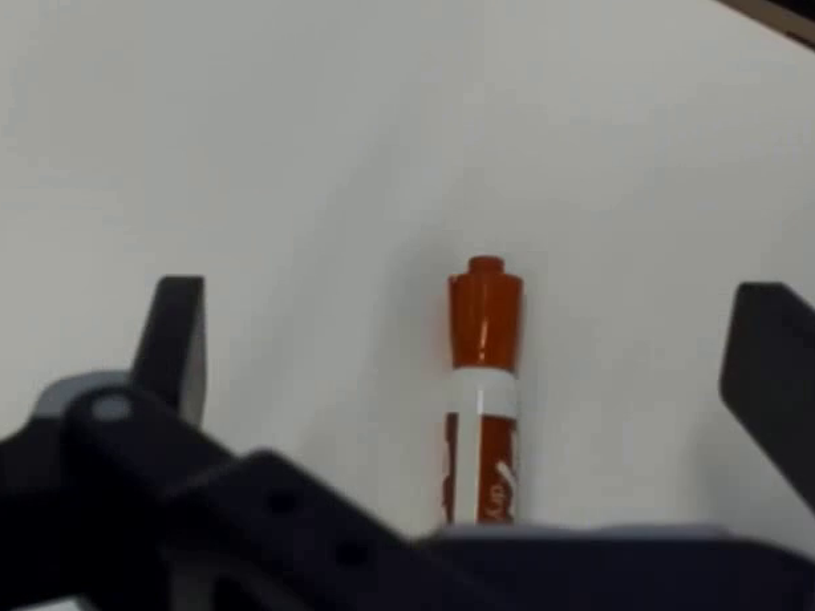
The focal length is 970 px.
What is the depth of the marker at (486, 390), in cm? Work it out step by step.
Actual size: about 1.7 cm
Edges: (450, 389), (516, 391)
Apparent size = sqrt((516 - 450)^2 + (391 - 389)^2) = 66 px
Distance = focal length * actual size / apparent size = 970 * 1.7 / 66 = 25.0 cm
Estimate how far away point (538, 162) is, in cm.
26.8
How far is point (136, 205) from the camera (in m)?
0.26
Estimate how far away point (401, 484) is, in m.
0.24
